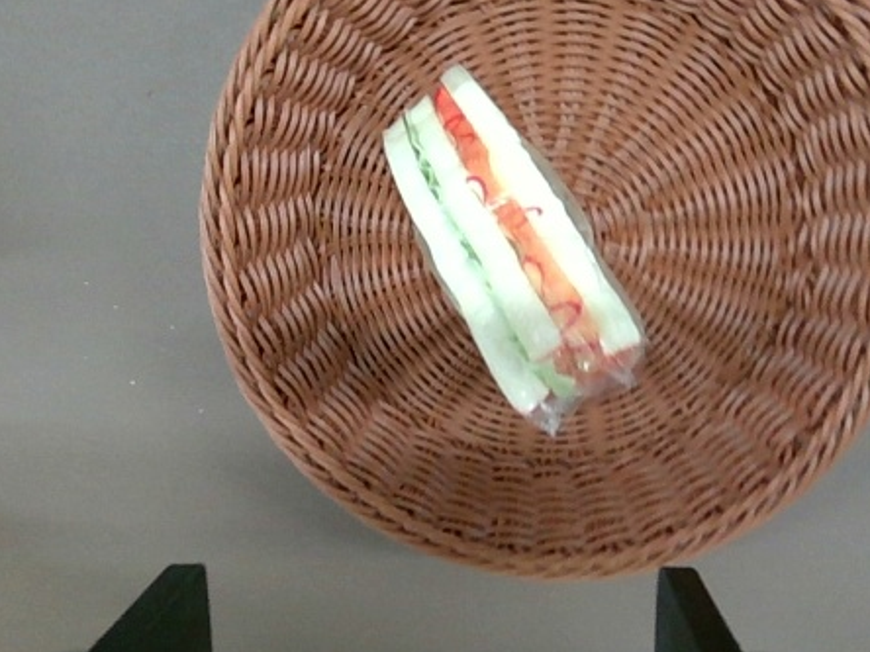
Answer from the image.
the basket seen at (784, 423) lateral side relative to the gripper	right
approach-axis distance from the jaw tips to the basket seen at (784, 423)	0.168 m
